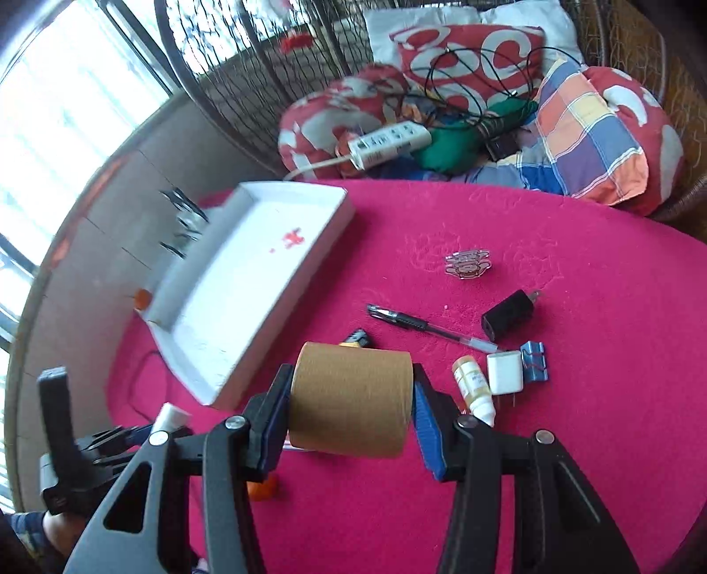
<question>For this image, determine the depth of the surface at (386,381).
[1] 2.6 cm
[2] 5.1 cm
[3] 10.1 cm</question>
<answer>[3]</answer>
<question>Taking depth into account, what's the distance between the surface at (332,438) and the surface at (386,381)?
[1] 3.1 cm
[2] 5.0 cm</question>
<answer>[1]</answer>
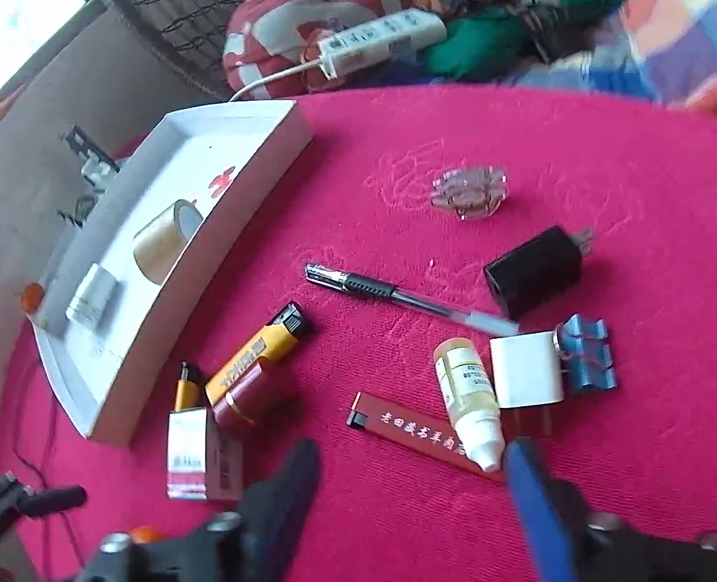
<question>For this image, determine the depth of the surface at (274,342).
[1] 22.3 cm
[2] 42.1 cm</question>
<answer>[1]</answer>
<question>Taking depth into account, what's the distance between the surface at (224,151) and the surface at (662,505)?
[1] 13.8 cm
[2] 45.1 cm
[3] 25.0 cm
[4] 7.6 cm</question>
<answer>[2]</answer>
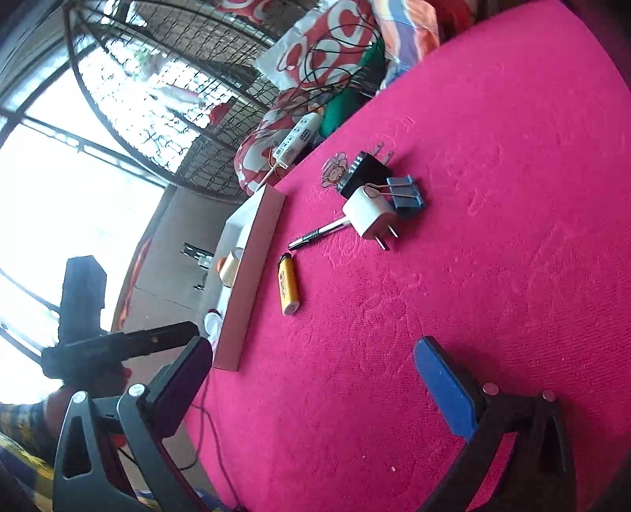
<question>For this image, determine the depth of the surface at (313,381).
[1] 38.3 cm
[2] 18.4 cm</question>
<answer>[2]</answer>
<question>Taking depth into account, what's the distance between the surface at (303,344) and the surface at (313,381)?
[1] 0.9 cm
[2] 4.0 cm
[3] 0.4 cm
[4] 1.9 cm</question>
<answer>[2]</answer>
